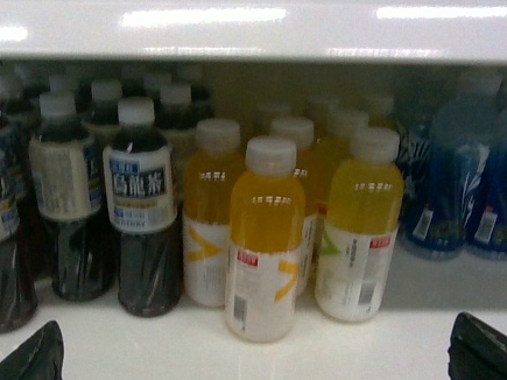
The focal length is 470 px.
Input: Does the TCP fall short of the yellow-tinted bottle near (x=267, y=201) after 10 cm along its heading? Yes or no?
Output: yes
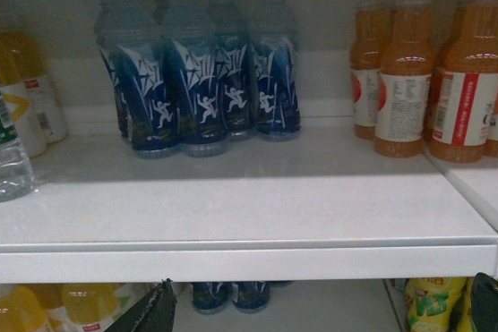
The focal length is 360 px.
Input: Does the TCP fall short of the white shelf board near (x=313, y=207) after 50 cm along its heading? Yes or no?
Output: no
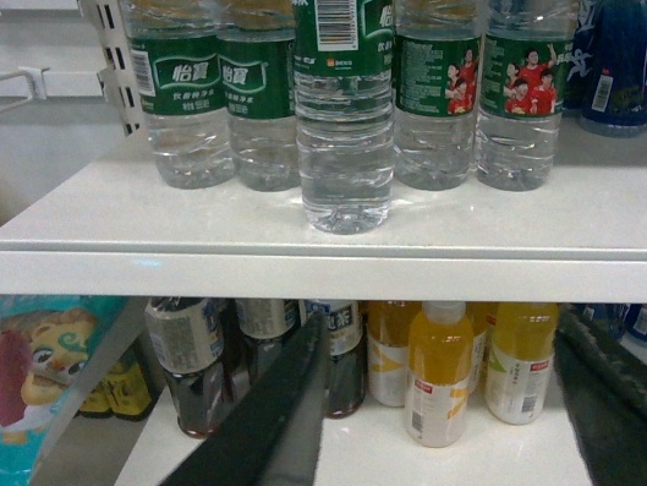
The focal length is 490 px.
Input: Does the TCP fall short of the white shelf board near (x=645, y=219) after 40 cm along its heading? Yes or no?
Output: no
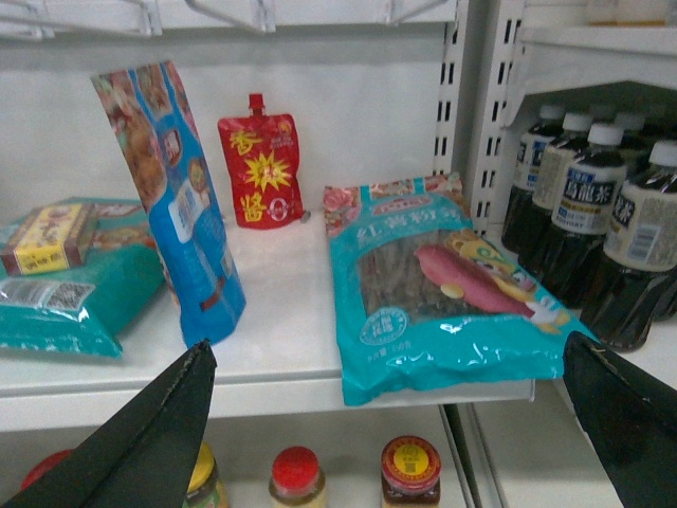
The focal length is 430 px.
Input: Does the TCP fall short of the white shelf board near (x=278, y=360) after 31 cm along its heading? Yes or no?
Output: no
